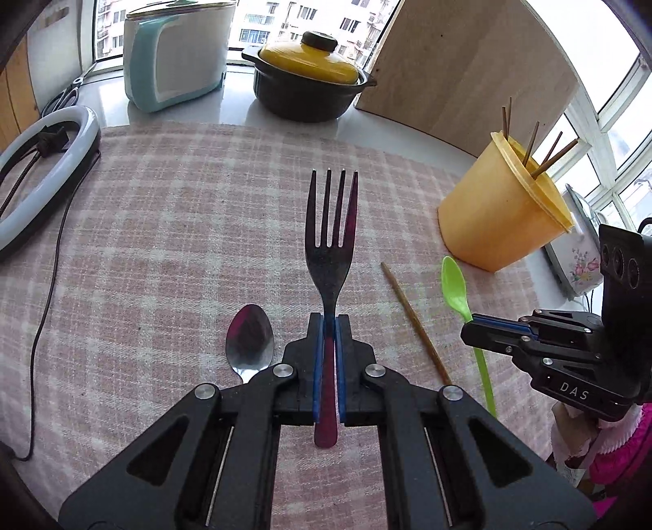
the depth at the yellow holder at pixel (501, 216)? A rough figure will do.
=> 210 mm
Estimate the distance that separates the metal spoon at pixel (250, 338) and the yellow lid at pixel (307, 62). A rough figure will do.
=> 307 mm
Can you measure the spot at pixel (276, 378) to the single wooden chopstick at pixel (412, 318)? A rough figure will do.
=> 176 mm
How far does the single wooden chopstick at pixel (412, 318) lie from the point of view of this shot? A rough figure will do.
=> 221 mm
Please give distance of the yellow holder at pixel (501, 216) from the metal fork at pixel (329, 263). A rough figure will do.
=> 200 mm
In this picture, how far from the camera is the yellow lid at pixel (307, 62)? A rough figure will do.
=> 239 mm
